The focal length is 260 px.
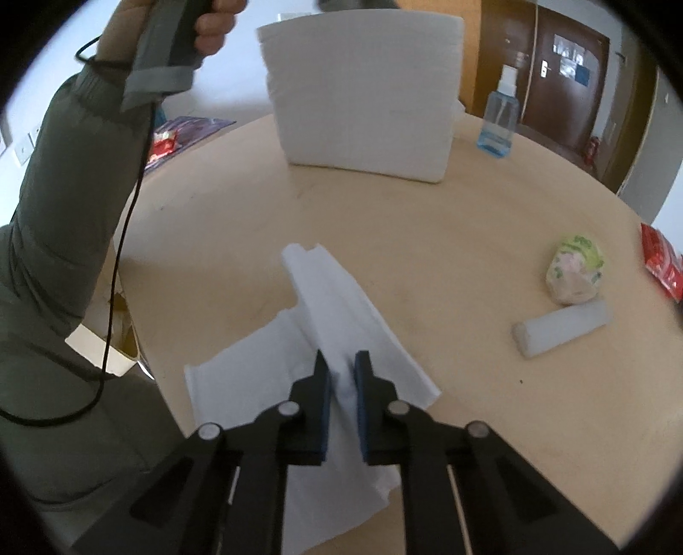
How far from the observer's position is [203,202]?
23.2 centimetres

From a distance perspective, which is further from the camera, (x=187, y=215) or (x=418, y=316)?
(x=187, y=215)

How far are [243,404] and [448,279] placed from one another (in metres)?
0.139

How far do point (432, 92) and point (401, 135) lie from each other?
0.050 meters

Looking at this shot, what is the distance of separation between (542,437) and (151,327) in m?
0.258

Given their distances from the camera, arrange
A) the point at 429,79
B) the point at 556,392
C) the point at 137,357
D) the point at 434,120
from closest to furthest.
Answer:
the point at 556,392, the point at 429,79, the point at 434,120, the point at 137,357

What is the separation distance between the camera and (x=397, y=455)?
0.063 m

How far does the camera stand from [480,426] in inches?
2.51

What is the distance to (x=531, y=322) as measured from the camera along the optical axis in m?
0.124

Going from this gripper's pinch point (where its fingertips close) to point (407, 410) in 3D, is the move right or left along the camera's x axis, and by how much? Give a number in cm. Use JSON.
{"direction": "right", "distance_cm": 1.9}

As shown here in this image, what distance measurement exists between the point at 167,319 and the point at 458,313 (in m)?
0.191

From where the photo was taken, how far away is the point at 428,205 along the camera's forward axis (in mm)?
199

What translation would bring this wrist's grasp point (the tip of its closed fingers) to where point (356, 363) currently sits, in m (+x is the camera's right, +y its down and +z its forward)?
(0.005, -0.006, -0.023)

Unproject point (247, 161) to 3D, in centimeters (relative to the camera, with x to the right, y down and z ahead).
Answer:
(-11.5, -15.6, 27.5)

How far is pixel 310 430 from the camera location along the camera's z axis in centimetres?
7.1

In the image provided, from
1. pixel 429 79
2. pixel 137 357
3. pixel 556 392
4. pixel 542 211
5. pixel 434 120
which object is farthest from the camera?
pixel 137 357

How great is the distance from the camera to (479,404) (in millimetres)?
110

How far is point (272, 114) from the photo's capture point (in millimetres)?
397

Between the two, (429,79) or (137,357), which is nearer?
(429,79)

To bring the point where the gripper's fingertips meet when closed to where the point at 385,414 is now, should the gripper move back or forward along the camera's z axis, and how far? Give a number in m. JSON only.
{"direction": "back", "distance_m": 0.055}

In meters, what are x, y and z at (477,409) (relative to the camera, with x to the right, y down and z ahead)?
(0.068, 0.060, 0.109)

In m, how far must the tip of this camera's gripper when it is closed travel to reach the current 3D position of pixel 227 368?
0.065

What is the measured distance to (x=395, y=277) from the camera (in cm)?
15.9

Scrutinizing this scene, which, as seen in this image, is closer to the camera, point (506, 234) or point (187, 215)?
point (506, 234)

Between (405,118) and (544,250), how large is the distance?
15.7 centimetres

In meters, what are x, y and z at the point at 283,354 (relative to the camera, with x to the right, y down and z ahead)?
(-0.031, 0.034, 0.133)

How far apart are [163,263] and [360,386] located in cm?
19.5
